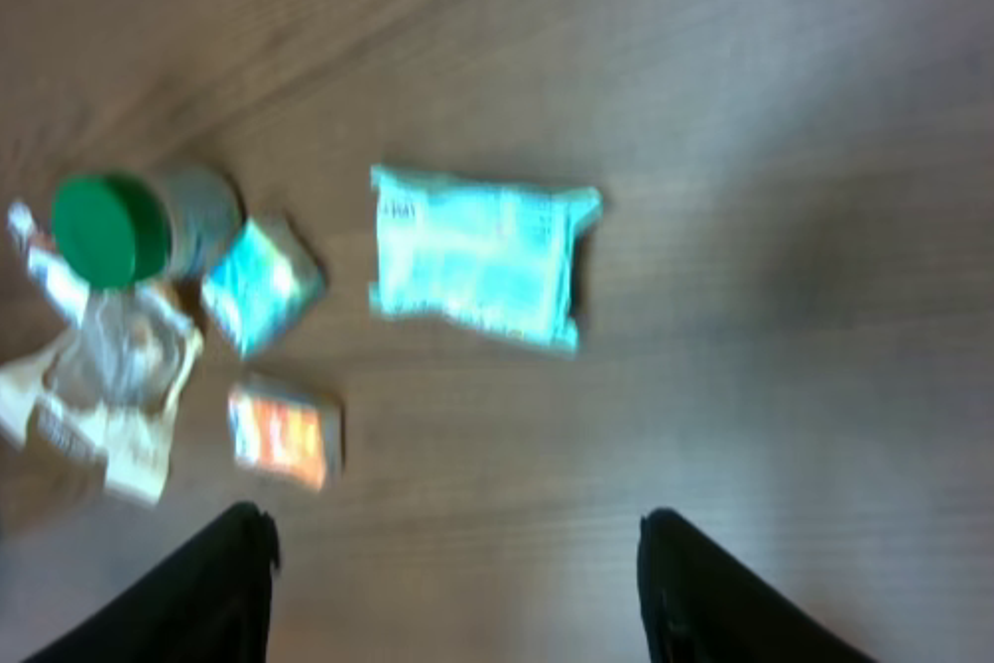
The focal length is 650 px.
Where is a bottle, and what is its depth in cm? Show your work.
Pixel: (147, 227)
Endpoints: (145, 175), (150, 276)
Span in the image = sqrt((150 - 145)^2 + (276 - 175)^2) = 101 px
Real span ≈ 5.6 cm
Depth = focal length * real span / span in the image = 650 * 5.6 / 101 = 36.0 cm
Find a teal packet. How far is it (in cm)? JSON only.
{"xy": [479, 237], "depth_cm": 32.1}
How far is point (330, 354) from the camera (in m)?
0.410
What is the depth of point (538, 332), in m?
0.316
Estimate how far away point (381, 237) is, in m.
0.342
